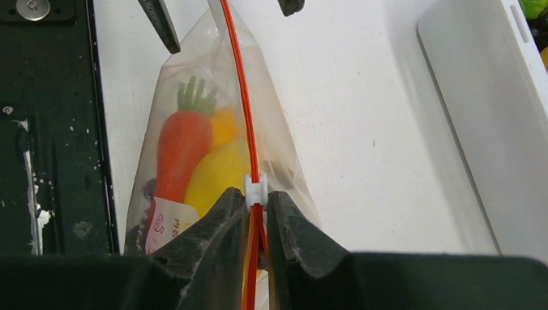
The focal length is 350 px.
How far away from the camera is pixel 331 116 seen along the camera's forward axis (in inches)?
16.77

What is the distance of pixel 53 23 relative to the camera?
34.5cm

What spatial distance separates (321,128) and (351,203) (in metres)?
0.095

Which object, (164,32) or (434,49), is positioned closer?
(164,32)

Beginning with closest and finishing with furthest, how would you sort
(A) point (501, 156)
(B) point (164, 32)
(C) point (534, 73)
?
(B) point (164, 32) < (C) point (534, 73) < (A) point (501, 156)

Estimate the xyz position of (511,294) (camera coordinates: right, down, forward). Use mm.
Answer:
(21, 13, 32)

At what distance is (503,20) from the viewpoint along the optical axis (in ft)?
1.104

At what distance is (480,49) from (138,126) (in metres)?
0.379

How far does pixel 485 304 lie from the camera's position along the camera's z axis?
31 millimetres

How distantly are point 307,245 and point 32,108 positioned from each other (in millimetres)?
351

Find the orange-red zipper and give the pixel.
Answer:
[239, 70]

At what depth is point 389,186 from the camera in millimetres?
434

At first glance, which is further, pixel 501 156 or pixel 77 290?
pixel 501 156

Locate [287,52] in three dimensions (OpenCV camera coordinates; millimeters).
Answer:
(16, -124, 423)

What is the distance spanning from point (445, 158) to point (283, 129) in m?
0.228

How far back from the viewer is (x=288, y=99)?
414mm

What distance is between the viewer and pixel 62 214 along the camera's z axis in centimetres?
32.3

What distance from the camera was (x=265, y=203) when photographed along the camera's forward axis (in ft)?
0.444
